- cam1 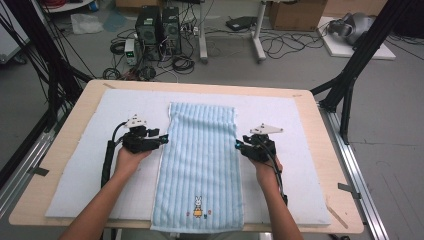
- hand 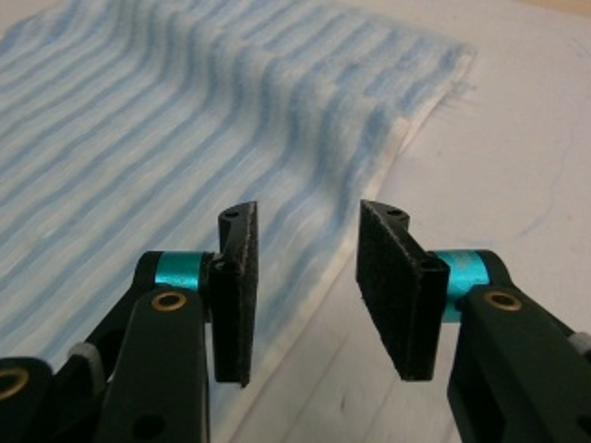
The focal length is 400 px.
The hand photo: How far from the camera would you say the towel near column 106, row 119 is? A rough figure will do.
Roughly 206 mm.

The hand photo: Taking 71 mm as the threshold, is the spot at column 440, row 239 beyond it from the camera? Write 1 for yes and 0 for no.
1

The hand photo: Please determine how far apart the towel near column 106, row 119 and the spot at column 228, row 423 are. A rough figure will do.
Roughly 165 mm.

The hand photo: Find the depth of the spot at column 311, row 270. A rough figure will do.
Roughly 155 mm.

